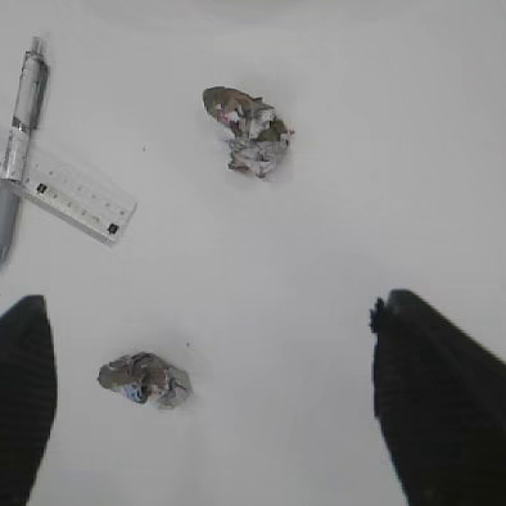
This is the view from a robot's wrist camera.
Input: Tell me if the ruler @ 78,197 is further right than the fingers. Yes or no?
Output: no
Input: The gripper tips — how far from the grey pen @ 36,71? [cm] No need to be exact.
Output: Something like 31 cm.
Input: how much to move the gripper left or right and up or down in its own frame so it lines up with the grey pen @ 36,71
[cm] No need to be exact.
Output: It's 10 cm to the left and 3 cm down.
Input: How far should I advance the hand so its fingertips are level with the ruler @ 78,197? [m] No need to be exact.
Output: 0.24 m in the pointing direction.
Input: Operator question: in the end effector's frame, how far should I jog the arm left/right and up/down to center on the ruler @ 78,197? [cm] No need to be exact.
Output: The in-plane displacement from the gripper axis to the ruler @ 78,197 amounts to 7 cm to the left and 9 cm down.
